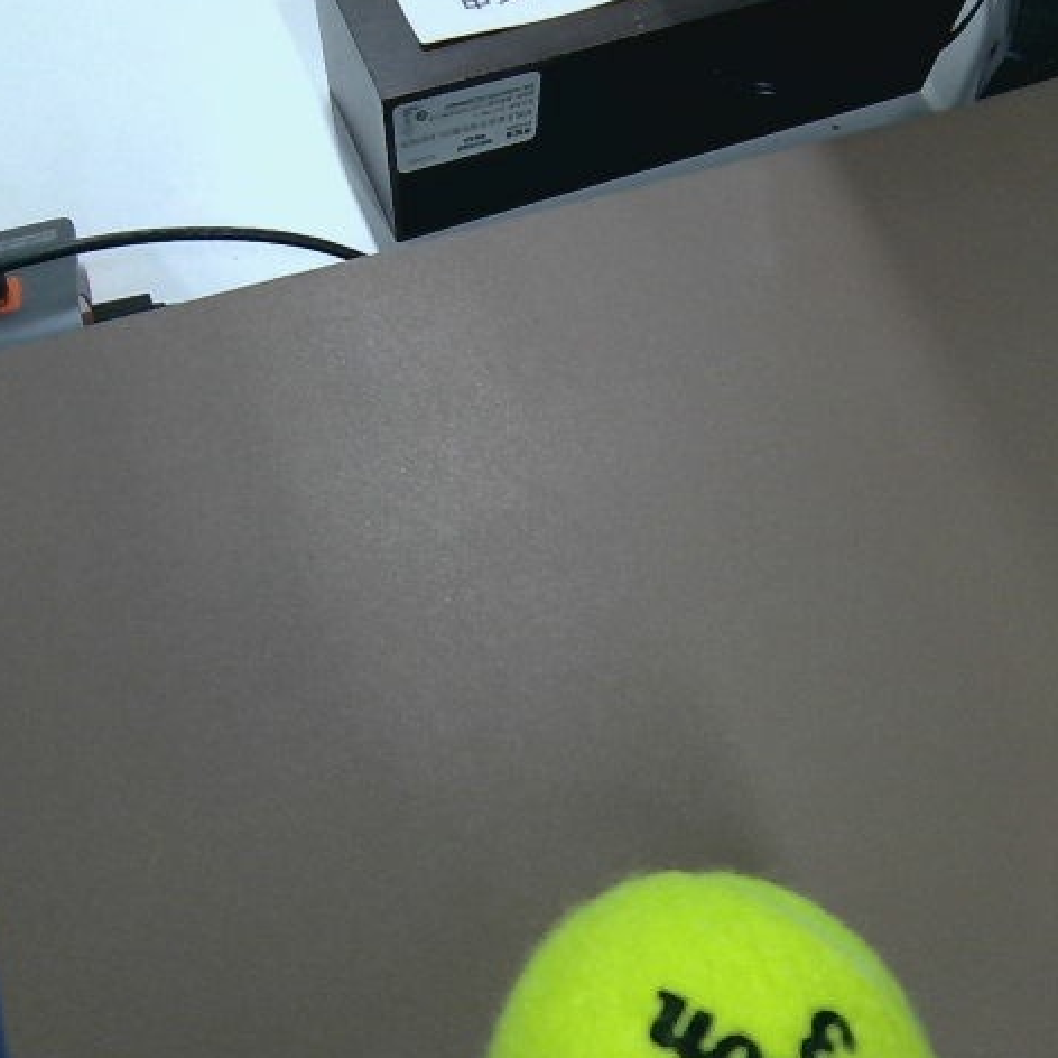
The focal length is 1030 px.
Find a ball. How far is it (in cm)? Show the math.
Location: (682, 967)
Edges: (525, 969), (886, 969)
Size in the image = 886 - 525 = 361 px
Real size ≈ 5.5 cm
Distance from the camera = focal length × real size / size in the image = 1030 × 5.5 / 361 = 15.7 cm
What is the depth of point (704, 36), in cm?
34.9
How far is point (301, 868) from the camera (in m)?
0.20
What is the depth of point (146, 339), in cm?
24.4
